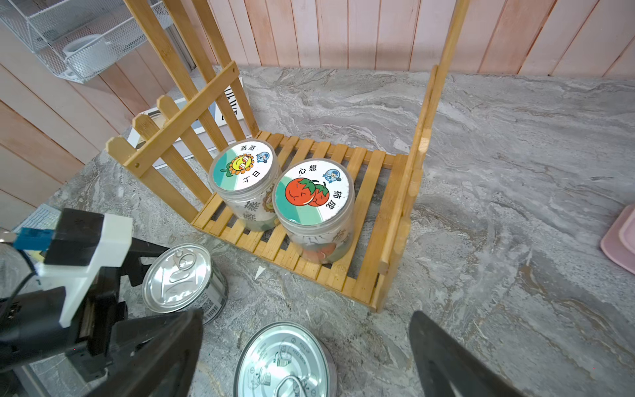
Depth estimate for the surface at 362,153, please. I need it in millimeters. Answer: 357 mm
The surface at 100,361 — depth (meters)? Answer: 0.201 m
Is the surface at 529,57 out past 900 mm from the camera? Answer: No
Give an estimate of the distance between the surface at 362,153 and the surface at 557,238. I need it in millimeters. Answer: 247 mm
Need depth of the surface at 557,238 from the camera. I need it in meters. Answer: 0.254 m
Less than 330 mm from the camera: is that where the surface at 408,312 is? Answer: Yes
